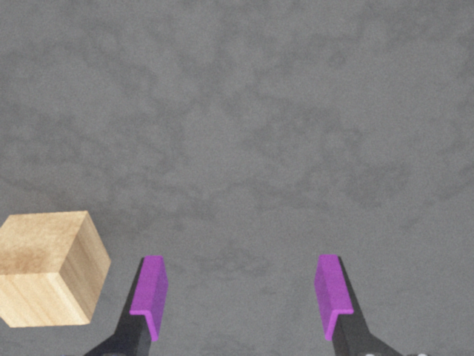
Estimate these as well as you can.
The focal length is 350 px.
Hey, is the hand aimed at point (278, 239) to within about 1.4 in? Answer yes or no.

Yes.

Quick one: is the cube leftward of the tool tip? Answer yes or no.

Yes.

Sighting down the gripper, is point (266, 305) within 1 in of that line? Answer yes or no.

No.

